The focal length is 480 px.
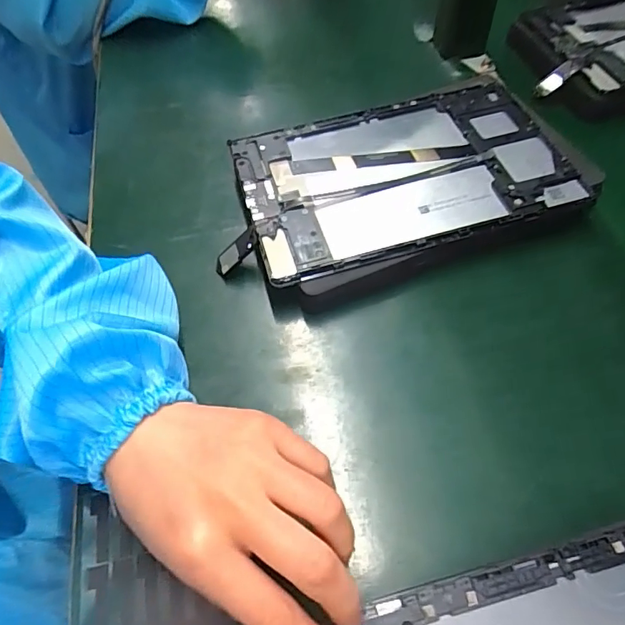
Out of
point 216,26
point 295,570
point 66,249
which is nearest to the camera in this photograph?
point 295,570

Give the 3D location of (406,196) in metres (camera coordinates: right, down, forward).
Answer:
(0.069, -0.085, 0.352)

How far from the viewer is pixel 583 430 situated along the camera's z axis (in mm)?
281

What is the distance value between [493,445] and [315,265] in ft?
0.511

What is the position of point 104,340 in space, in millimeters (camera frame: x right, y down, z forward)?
(-98, 13, 226)

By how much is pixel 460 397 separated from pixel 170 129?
34.9cm

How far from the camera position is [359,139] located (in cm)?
40.4

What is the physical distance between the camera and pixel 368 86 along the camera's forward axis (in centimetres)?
56.3

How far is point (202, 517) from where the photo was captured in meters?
0.189

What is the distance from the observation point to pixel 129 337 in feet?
0.769

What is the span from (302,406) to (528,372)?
0.144m

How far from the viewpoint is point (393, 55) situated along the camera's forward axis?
517 millimetres

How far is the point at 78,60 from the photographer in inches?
22.49

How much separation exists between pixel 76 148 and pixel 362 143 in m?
0.549

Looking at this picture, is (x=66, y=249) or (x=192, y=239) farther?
(x=192, y=239)

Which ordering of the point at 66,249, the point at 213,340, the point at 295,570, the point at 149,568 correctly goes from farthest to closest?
the point at 213,340 > the point at 66,249 > the point at 149,568 > the point at 295,570

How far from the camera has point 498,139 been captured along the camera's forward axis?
380 mm

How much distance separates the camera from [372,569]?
24.9 cm

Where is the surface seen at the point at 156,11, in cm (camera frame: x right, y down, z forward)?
(-16.6, -32.0, 51.3)

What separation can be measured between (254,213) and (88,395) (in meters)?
0.177

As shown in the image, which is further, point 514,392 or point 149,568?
point 514,392

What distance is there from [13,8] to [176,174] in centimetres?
31.1
